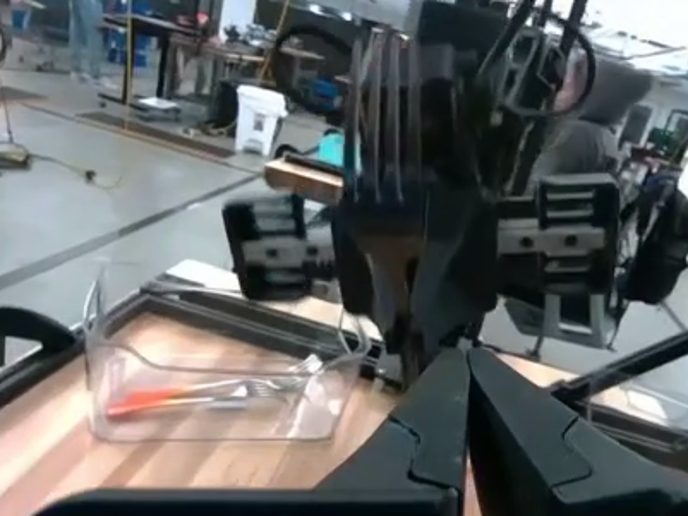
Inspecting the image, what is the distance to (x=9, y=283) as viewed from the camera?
2572 millimetres

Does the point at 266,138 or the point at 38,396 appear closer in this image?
the point at 38,396

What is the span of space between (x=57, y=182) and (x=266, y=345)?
143.77 inches

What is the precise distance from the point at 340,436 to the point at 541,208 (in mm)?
394

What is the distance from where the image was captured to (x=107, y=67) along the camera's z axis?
574.1 cm

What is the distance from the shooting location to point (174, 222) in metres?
3.683

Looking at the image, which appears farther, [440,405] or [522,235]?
[522,235]

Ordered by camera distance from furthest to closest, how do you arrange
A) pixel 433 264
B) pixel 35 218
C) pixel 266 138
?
pixel 266 138, pixel 35 218, pixel 433 264

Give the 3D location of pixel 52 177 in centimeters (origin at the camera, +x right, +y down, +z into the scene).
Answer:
(-190.1, -52.6, 394.5)

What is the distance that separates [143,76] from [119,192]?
224.0 cm

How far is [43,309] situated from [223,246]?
120.6 cm

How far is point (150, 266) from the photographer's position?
3.032 m

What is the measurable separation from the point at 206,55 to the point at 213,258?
9.963 ft

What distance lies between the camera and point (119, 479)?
47.3cm

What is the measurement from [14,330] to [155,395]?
0.157 m

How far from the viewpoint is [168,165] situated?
4.870 meters

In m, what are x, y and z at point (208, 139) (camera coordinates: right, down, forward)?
(-1.327, -1.176, 5.811)

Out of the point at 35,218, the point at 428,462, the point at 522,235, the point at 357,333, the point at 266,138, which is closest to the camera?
the point at 428,462

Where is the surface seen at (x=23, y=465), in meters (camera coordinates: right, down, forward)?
(-0.253, 0.166, 0.470)

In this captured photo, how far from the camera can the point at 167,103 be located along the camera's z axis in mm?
5739

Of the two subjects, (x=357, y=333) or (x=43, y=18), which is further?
(x=43, y=18)

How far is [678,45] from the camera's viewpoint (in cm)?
442.0

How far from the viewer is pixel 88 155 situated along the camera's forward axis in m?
4.563
